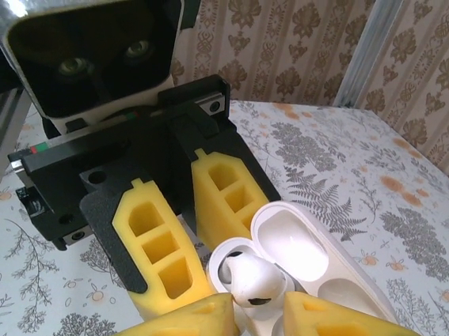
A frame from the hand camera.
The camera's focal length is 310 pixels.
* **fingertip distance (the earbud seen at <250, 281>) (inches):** 0.4
